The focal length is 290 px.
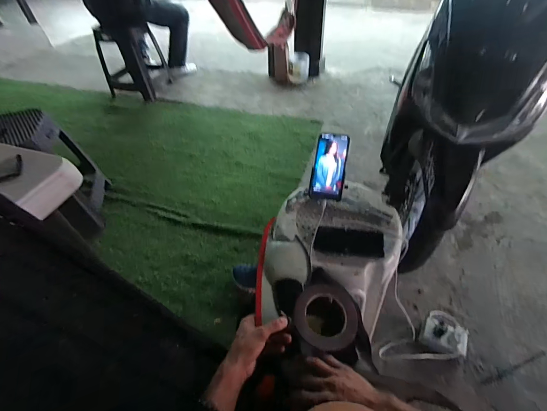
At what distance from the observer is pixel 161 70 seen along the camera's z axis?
2.494 meters

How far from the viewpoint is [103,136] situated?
2.027 metres

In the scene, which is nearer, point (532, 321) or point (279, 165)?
point (532, 321)

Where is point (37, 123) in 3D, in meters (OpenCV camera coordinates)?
(-0.940, -0.324, 1.151)

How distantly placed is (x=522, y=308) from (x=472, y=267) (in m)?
0.194

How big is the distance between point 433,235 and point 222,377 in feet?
2.291

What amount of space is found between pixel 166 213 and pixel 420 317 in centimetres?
115.5

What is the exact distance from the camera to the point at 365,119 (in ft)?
6.085

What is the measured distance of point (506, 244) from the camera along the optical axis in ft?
3.783

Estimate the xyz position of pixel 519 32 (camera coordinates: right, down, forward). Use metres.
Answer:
(0.581, -0.409, 0.682)

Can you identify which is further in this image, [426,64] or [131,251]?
[131,251]

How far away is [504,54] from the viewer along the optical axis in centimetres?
67.1

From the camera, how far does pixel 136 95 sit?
222.4 cm

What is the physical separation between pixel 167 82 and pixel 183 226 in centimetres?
155.5

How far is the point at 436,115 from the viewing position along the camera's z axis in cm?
75.8

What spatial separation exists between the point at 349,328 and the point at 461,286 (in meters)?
0.784

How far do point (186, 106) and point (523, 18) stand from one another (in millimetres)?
1906

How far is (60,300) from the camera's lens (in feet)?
1.024

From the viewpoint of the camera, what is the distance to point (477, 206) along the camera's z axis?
135.3 centimetres

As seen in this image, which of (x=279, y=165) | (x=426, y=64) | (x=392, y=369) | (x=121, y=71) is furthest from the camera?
(x=121, y=71)

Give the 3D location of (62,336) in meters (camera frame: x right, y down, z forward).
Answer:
(-0.231, 0.143, 0.317)

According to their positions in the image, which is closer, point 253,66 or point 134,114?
point 134,114

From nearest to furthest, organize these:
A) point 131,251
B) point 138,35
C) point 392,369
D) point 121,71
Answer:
point 392,369
point 131,251
point 138,35
point 121,71
